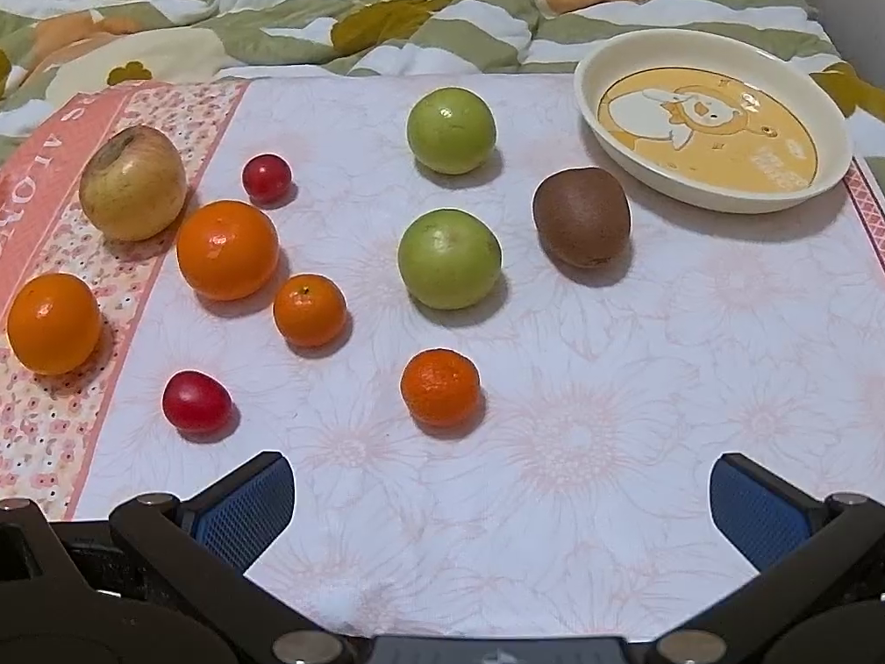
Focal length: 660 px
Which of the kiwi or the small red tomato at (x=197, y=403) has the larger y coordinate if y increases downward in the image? The small red tomato
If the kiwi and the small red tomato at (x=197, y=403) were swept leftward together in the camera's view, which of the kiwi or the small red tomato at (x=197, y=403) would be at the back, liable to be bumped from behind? The kiwi
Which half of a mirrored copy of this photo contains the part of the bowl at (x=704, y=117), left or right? Left
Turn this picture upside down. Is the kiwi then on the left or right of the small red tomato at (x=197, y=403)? Left
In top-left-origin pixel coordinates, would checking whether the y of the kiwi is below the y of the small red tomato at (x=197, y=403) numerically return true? Yes
